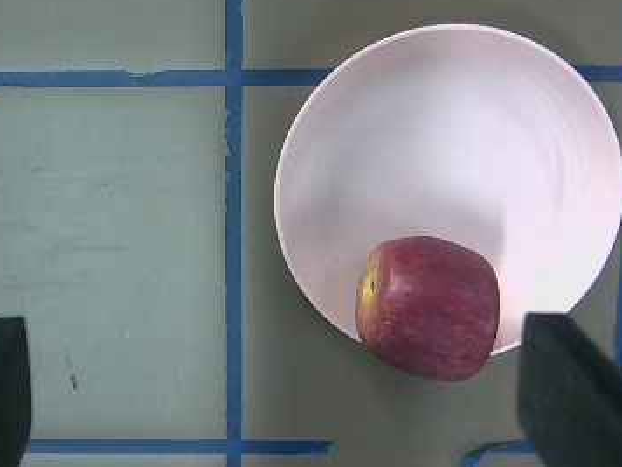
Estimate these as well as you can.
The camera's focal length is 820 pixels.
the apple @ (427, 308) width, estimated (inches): 3
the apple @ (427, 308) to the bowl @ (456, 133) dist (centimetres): 11
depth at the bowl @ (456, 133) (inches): 19
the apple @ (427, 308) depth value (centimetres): 42
